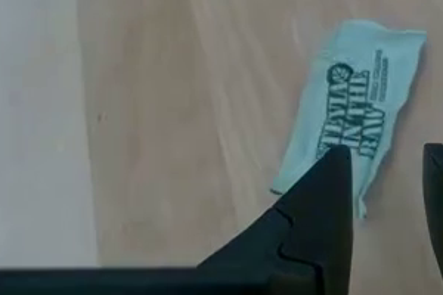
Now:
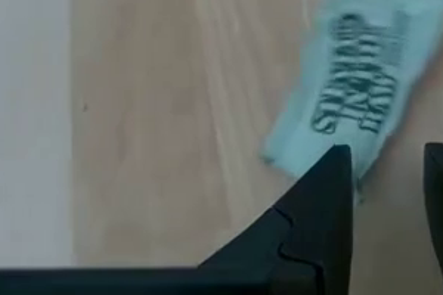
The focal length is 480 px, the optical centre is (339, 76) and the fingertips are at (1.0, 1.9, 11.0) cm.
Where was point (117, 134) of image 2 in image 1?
[129, 146]
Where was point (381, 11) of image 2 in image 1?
[367, 58]
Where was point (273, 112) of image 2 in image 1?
[282, 146]
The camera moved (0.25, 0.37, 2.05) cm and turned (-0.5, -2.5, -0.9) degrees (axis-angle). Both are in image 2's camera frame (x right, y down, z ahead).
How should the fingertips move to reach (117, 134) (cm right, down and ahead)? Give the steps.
Same point in image 1: (129, 146)
Lens distortion: small
With the camera's turn undone = (129, 146) rotated by (0.5, 2.5, 0.9) degrees = (153, 137)
Shift in x = 153 - 117 = 36 px
Pixels from centre = 153 - 339 = -186 px
Depth = (focal length * move right - pixels from centre * move ahead) / shift = (480 * 0.25 - (-186) * 2.05) / 36 = (120 - (-381.3)) / 36 = 501.3 / 36 = 13.9 cm
Right of the camera = (x - centre x) * depth / focal length = (117 - 339) * 13.9 / 480 = -6.4 cm
Down from the camera = (y - centre y) * depth / focal length = (134 - 76) * 13.9 / 480 = 1.7 cm
From the fingertips = (right, down, depth) - fingertips = (-6.4, 1.7, 13.9) - (1.0, 1.9, 11.0) = (-7.4, -0.2, 2.9) cm
If I closed now, would that point be between the fingertips? no
